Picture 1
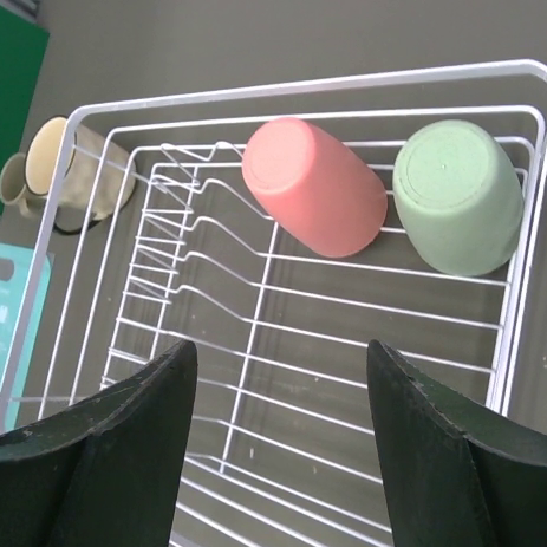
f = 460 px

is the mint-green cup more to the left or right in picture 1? right
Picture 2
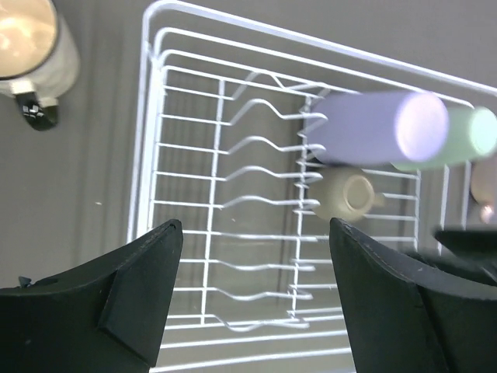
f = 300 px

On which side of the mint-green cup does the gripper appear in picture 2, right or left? left
